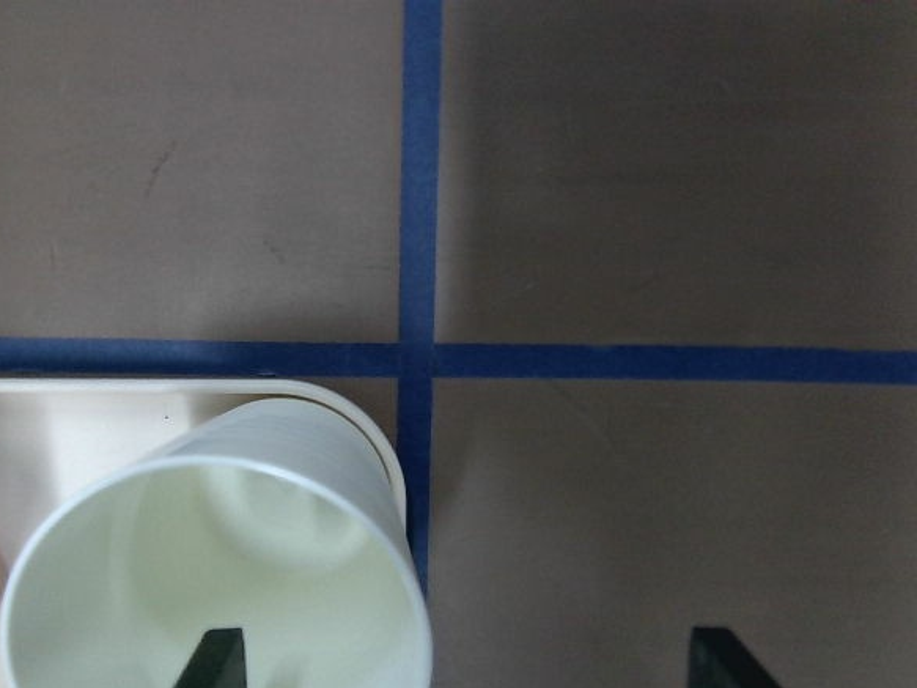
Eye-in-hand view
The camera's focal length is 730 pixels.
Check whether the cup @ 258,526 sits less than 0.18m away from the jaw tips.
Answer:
Yes.
